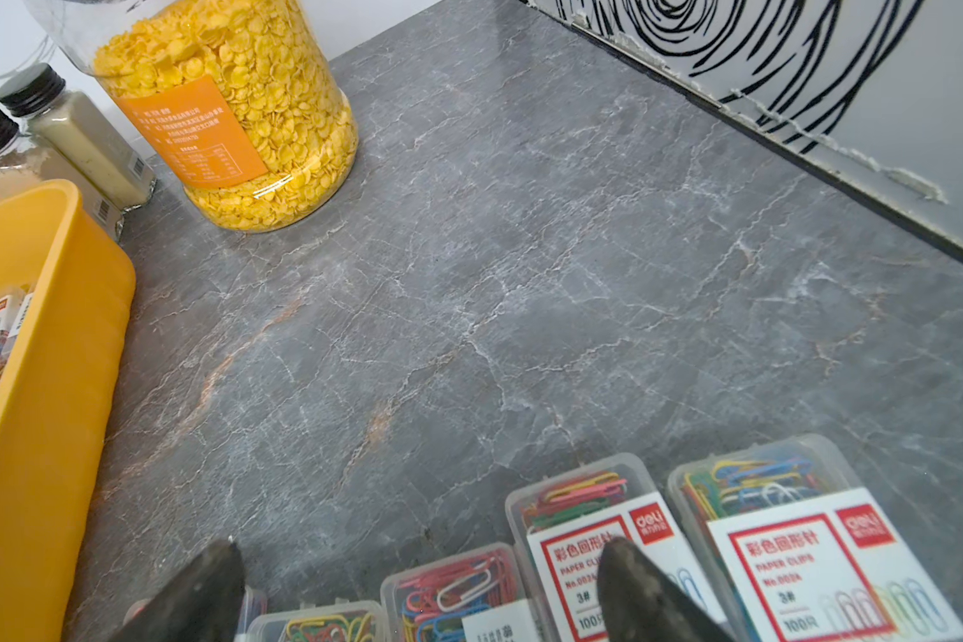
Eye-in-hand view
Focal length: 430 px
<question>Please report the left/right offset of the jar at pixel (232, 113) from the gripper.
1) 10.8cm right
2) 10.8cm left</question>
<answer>2</answer>
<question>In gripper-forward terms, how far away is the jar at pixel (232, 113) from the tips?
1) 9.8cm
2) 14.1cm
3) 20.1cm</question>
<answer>3</answer>
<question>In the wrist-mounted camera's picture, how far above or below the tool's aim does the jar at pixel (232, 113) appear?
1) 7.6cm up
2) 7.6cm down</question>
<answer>1</answer>
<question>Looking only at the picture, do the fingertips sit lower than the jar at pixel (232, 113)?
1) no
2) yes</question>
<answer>2</answer>
